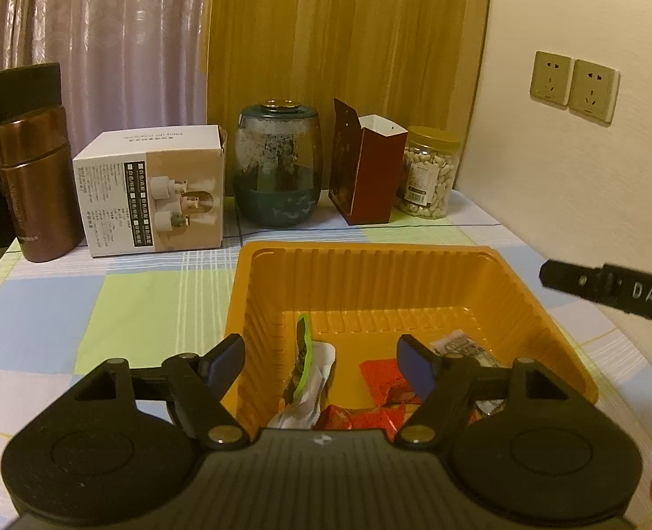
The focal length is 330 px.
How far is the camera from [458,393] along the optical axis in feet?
0.250

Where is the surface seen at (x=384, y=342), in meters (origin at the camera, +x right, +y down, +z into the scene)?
(0.057, 0.074, 0.308)

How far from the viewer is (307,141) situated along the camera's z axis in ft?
1.329

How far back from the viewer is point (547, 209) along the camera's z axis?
0.464 metres

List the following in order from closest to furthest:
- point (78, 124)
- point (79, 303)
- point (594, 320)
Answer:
point (79, 303)
point (594, 320)
point (78, 124)

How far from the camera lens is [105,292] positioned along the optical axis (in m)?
0.310

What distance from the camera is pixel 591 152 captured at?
0.355 m

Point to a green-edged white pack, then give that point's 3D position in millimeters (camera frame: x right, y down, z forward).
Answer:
(307, 373), at (-14, 79, 231)

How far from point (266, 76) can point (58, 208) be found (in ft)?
1.185

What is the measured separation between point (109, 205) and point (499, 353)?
18.30 inches

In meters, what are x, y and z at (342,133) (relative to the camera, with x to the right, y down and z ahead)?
(0.025, -0.196, 0.465)

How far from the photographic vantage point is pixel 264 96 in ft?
1.516

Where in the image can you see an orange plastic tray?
[375,276]

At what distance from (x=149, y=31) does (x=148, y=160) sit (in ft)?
3.496

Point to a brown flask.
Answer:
(36, 188)

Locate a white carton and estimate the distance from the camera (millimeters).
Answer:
[155, 193], 339 millimeters

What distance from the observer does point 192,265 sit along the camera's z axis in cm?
37.3

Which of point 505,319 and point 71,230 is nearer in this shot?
point 505,319

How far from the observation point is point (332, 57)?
0.456 metres

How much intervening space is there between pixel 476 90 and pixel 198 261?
0.618 m

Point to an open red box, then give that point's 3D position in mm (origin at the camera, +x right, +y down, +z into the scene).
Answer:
[366, 166], at (56, -136, 440)

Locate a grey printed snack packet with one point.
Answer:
(463, 347)

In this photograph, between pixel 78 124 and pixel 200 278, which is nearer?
pixel 200 278
